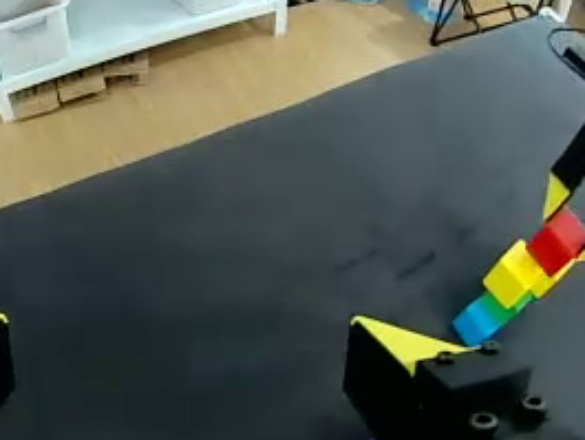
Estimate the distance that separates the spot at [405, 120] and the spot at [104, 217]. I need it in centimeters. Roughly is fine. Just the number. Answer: 33
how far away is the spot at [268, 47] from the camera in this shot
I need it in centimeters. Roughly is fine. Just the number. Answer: 172
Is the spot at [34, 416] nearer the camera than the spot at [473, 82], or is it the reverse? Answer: spot at [34, 416]
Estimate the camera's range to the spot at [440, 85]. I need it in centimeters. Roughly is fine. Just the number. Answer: 54
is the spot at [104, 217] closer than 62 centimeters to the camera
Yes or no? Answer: yes
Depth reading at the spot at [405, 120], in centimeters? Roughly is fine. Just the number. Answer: 50
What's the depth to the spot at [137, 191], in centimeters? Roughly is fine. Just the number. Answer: 41
